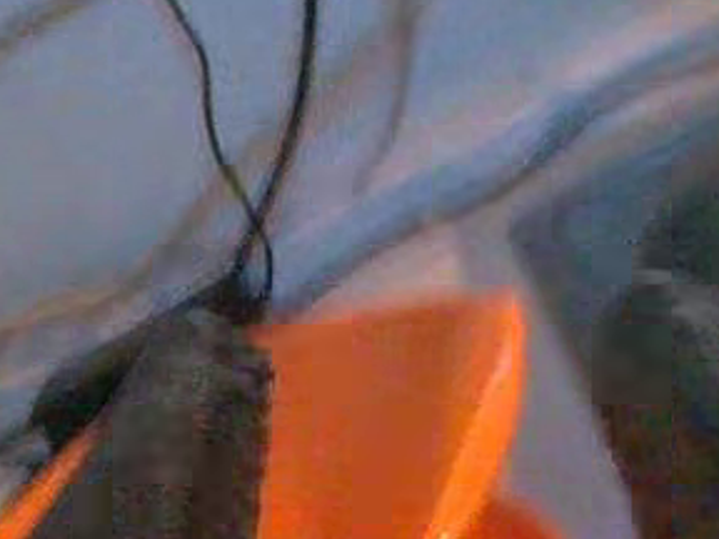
pixel column 86, row 81 depth estimate: 52.7 cm
depth of pixel column 220, row 300: 53.6 cm
pixel column 440, row 335 observed depth: 27.2 cm
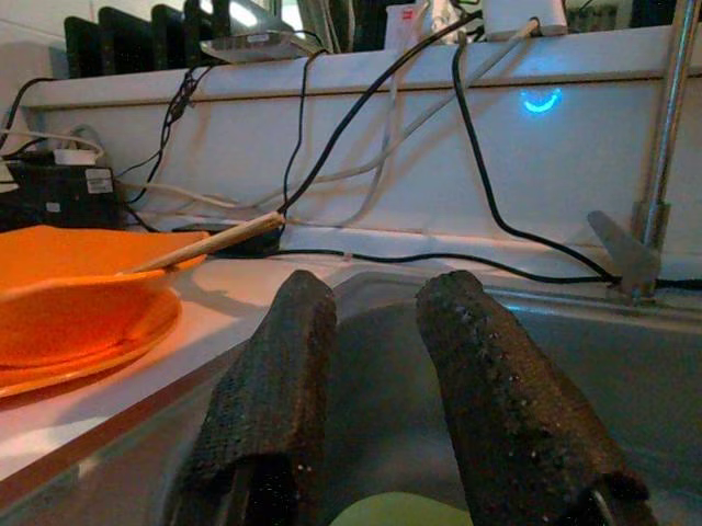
pixel column 404, row 212 depth estimate: 51.6 cm
depth of pixel column 556, row 292: 42.5 cm
pixel column 148, row 57 observed depth: 71.6 cm
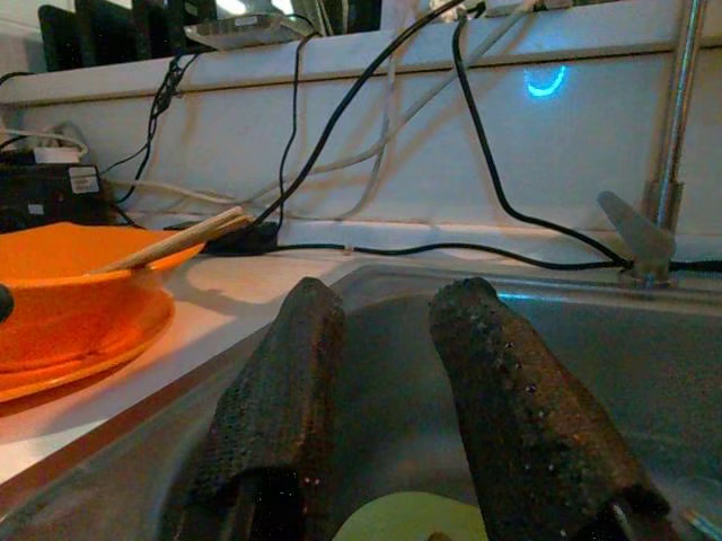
pixel column 441, row 123 depth estimate: 46.6 cm
depth of pixel column 637, row 290: 37.7 cm
pixel column 403, row 248 observed depth: 51.1 cm
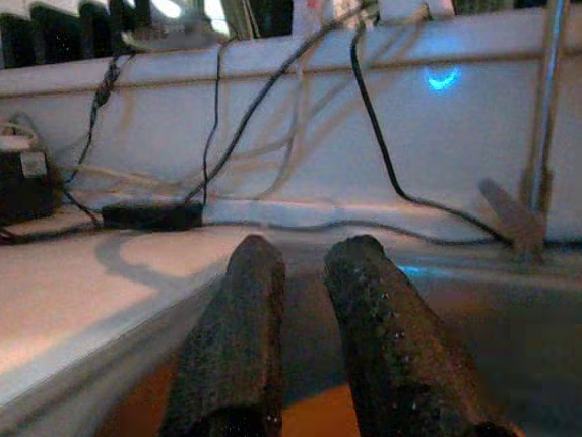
pixel column 347, row 131 depth estimate: 48.4 cm
depth of pixel column 195, row 126: 55.3 cm
pixel column 270, row 237 observed depth: 49.9 cm
